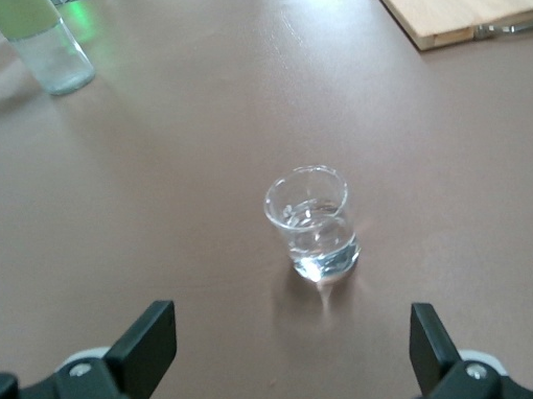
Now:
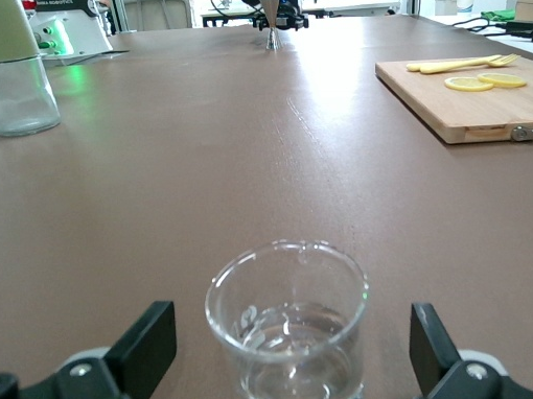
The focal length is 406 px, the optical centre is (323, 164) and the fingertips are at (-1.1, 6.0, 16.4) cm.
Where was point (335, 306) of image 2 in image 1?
[331, 197]
